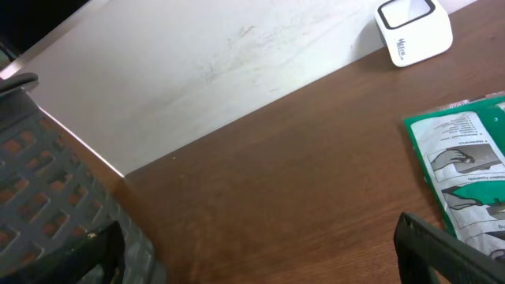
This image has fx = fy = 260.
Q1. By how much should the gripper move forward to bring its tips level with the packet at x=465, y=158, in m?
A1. 0.137 m

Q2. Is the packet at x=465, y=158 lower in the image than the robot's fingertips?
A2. no

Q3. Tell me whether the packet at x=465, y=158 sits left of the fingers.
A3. no

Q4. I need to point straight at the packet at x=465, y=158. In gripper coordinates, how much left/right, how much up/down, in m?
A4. 0.200 m to the right; 0.046 m down

